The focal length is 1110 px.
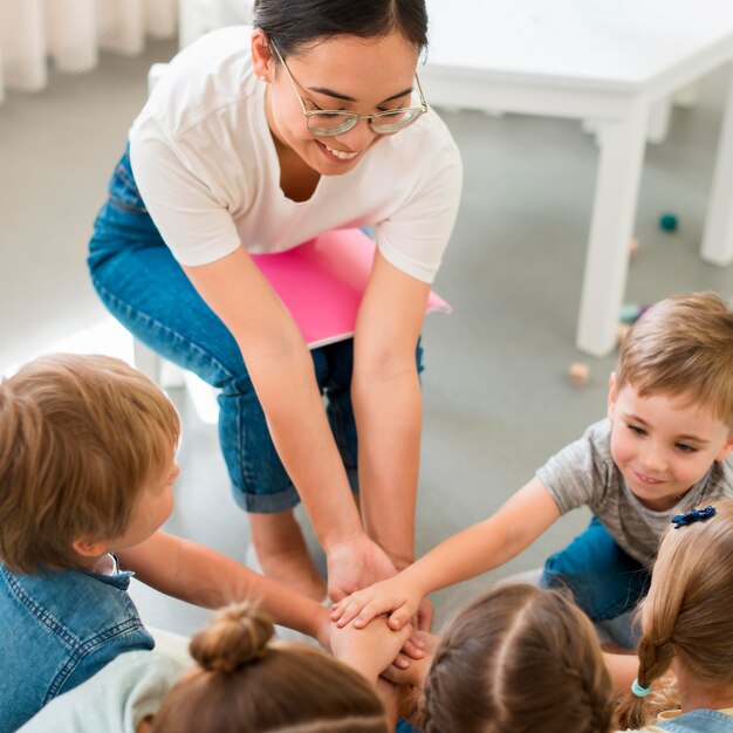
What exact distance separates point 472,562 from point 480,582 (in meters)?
0.26

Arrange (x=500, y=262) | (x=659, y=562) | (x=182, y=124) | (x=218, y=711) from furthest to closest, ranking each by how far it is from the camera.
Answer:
(x=500, y=262) → (x=182, y=124) → (x=659, y=562) → (x=218, y=711)

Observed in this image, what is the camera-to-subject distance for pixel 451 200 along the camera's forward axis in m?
1.34

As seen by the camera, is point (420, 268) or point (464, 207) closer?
point (420, 268)

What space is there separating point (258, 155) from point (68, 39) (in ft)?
5.13

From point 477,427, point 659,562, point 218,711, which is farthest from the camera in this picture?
point 477,427

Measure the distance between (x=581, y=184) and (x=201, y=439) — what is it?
1.16 meters

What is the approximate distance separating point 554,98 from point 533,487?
2.34 ft

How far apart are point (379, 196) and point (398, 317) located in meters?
0.15

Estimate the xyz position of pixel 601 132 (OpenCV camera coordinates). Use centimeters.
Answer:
(38, -37, 178)

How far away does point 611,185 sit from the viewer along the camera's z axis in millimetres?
1801

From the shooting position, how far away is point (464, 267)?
2197 mm

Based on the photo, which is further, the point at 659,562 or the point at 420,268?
the point at 420,268

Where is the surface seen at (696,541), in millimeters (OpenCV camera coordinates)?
(298, 158, 1002)

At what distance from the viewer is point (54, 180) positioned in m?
2.31

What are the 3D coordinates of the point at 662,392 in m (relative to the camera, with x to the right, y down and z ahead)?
(0.32, 0.03, 1.20)

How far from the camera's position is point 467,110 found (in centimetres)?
278

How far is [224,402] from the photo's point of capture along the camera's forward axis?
1.34 meters

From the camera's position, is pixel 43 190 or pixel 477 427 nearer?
pixel 477 427

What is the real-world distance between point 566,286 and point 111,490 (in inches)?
54.3

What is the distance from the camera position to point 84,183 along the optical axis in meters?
2.31

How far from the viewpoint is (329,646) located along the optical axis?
3.88 feet

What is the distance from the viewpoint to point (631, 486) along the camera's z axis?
50.3 inches
